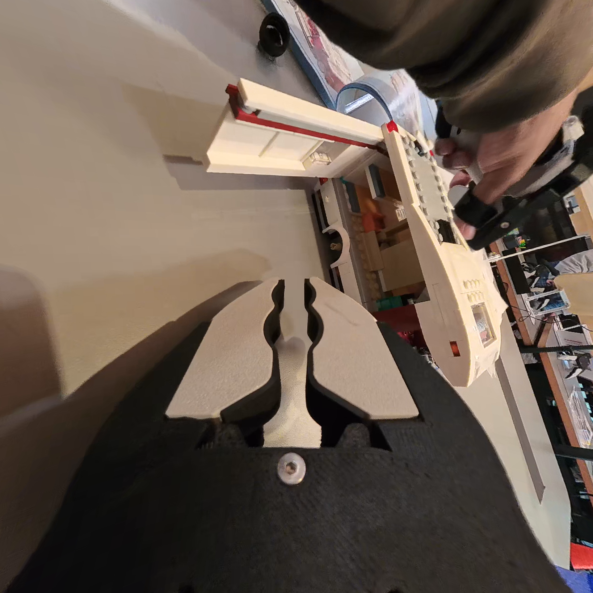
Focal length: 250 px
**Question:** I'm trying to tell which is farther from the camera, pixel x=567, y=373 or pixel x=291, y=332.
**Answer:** Pixel x=567, y=373

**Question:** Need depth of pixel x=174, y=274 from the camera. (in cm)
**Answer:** 12.4 cm

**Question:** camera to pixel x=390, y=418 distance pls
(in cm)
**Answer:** 6.3 cm

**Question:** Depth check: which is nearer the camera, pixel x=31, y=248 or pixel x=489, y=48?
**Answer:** Pixel x=31, y=248

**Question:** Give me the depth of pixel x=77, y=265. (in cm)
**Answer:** 10.1 cm

